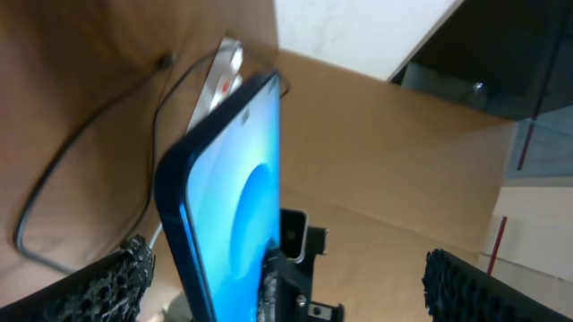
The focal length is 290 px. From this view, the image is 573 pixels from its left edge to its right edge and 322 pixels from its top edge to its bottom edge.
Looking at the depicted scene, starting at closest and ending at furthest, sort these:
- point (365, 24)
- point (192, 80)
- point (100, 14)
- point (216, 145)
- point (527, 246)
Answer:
1. point (216, 145)
2. point (100, 14)
3. point (192, 80)
4. point (365, 24)
5. point (527, 246)

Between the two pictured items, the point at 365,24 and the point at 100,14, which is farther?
the point at 365,24

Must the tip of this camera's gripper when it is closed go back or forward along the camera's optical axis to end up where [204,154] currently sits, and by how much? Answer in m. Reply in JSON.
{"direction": "back", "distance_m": 0.027}

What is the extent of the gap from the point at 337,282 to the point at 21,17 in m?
0.87

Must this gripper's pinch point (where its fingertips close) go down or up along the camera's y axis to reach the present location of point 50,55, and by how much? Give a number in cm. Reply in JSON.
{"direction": "up", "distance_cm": 11.0}

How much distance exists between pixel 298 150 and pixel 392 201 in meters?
0.32

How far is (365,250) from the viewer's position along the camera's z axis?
85.8 cm

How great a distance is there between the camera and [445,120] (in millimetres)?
868

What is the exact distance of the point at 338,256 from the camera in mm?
864

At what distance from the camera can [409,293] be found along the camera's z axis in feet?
2.74

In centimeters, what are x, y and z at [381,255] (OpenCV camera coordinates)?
(27.3, 27.7, 85.3)

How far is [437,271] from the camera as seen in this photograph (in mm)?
90

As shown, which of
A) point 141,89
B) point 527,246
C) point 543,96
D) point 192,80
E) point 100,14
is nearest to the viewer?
point 100,14

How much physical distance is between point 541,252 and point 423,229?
2314 millimetres

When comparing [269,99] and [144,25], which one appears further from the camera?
[144,25]

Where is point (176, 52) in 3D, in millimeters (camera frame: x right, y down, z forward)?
(-145, -141, 375)

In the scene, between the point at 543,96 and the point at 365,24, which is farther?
the point at 543,96

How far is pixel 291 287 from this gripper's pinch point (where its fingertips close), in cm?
9.5

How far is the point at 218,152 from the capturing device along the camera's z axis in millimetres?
76

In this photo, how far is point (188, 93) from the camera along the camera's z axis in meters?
0.45

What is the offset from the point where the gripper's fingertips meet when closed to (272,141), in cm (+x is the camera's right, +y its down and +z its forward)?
(-0.6, -4.2, 3.4)

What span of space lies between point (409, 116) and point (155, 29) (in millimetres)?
762

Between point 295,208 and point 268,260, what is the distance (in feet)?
2.45

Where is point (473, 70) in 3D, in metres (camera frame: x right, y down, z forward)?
(0.527, -0.260, 0.825)

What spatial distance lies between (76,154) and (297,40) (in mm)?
727

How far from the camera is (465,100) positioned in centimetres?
89.7

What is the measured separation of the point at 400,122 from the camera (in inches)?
34.70
